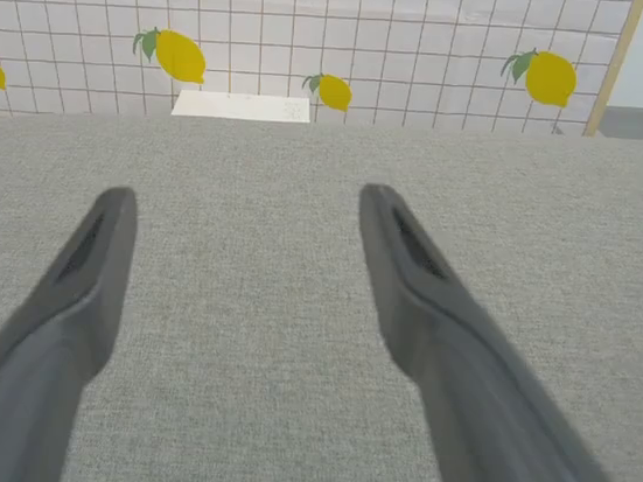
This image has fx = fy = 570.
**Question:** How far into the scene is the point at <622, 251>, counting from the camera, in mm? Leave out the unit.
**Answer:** 327

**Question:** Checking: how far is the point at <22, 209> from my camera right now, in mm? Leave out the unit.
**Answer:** 310

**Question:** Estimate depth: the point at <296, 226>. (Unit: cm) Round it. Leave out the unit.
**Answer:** 31

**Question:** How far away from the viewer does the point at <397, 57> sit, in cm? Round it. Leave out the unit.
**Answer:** 84

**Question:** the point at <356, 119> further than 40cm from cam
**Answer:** yes

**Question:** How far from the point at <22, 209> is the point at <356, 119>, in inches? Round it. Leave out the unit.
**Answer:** 26

